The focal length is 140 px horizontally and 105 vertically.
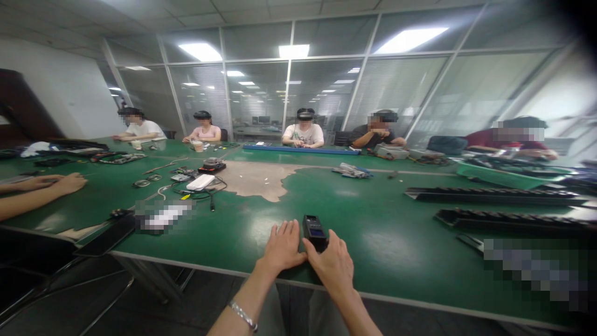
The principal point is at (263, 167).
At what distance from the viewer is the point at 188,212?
20.86 inches

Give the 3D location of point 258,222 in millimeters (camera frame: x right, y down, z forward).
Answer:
(-17, 242, 478)

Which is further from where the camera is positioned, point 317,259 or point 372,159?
point 372,159

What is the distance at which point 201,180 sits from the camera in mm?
728

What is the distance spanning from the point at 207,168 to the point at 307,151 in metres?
1.037

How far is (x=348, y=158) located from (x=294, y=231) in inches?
55.51

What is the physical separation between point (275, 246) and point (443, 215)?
683 mm

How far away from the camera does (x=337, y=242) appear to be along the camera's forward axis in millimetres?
350

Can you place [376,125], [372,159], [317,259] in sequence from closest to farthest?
[317,259] < [372,159] < [376,125]

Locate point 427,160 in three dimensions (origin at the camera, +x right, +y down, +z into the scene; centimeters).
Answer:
(149.5, -8.7, 131.1)

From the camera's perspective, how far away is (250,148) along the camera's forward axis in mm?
1517

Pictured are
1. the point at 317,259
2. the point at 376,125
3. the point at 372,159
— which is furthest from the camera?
the point at 376,125

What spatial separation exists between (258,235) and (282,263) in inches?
4.98

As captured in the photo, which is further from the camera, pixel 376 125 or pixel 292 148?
pixel 376 125

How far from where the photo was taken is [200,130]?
242.4 cm

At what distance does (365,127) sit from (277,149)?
126.1 cm

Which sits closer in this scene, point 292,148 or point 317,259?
point 317,259

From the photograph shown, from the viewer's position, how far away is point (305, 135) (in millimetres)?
1911

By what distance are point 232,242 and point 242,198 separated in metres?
0.237

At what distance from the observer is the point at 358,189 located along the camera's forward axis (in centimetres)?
73.6

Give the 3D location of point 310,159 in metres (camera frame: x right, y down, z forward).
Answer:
(0.522, -0.117, 1.609)

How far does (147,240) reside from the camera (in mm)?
414

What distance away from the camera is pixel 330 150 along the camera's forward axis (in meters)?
1.482
